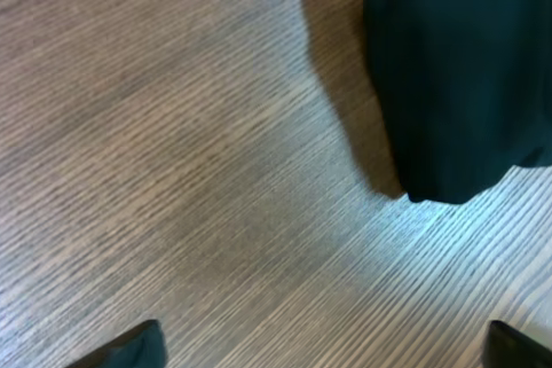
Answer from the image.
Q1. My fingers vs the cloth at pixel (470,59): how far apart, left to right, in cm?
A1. 8.9 cm right.

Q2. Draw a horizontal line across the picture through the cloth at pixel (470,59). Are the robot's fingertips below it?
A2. Yes.

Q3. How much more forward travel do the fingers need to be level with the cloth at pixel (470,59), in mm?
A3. Approx. 175 mm.

